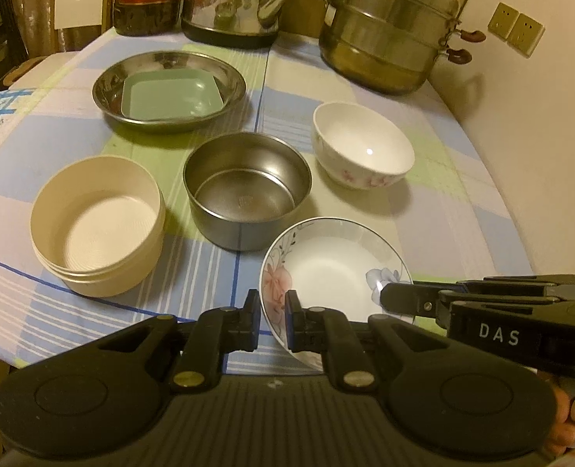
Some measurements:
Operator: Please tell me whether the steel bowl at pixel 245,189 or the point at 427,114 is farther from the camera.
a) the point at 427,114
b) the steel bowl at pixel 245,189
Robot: a
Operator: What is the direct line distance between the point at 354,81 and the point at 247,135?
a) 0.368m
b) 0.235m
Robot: a
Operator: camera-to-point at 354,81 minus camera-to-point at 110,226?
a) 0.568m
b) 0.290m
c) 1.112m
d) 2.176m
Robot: b
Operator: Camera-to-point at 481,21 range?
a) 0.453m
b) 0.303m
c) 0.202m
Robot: a
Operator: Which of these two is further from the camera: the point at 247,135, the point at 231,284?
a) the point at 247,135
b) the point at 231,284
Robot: a
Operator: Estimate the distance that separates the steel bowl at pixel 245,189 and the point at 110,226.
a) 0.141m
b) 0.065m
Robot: a
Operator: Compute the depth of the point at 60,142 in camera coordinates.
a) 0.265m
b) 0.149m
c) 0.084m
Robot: a
